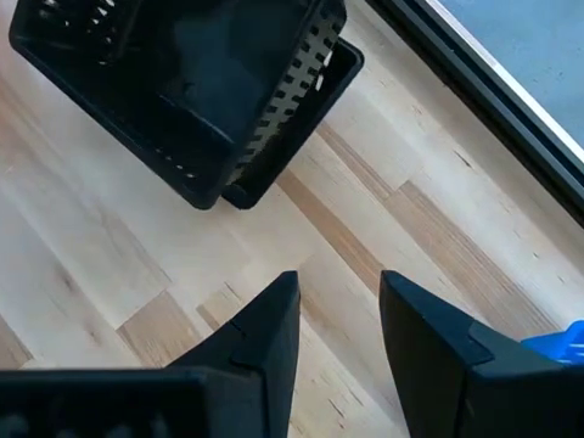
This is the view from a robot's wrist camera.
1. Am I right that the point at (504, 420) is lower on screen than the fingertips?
yes
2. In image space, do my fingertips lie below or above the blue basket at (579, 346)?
above
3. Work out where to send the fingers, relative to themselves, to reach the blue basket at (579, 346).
right 136 mm, then down 80 mm, then forward 76 mm
